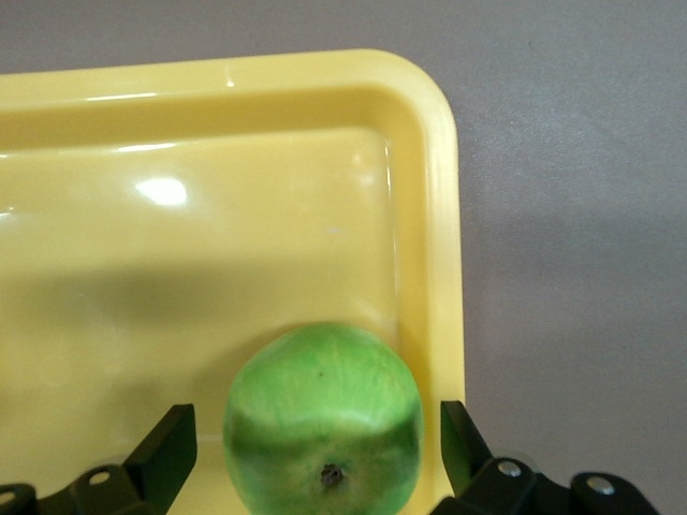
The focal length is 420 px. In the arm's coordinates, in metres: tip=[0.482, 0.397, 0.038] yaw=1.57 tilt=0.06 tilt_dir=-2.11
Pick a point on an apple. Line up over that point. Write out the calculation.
Apple: pixel (323, 413)
Where the gripper would land: (318, 410)
Offset right in the picture ≈ 0.004 m
Offset up in the picture ≈ 0.012 m
Picture right, in the arm's axes = (cos(yaw), sin(yaw)) = (cos(1.57), sin(1.57)) = (0.001, 1.000)
Picture up, in the arm's axes = (-sin(yaw), cos(yaw)) = (-1.000, 0.001)
Move = offset right * picture right + offset up * picture up = 0.004 * (0.001, 1.000) + 0.012 * (-1.000, 0.001) = (-0.012, 0.004) m
Target = tip + move = (0.482, 0.397) + (-0.012, 0.004) = (0.470, 0.401) m
Length of the move = sqrt((-0.012)^2 + 0.004^2) = 0.013 m
Lined up already (within 0.02 m)? 0.013 < 0.02, so yes
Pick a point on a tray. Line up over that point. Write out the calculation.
Tray: pixel (201, 208)
Where the gripper would land: (318, 410)
Offset right in the picture ≈ -0.057 m
Offset up in the picture ≈ 0.081 m
Picture right, in the arm's axes = (cos(yaw), sin(yaw)) = (cos(1.57), sin(1.57)) = (0.001, 1.000)
Picture up, in the arm's axes = (-sin(yaw), cos(yaw)) = (-1.000, 0.001)
Move = offset right * picture right + offset up * picture up = -0.057 * (0.001, 1.000) + 0.081 * (-1.000, 0.001) = (-0.081, -0.057) m
Target = tip + move = (0.482, 0.397) + (-0.081, -0.057) = (0.401, 0.340) m
Length of the move = sqrt((-0.081)^2 + (-0.057)^2) = 0.099 m
Lined up already (within 0.02 m)? 0.099 >= 0.02, so no
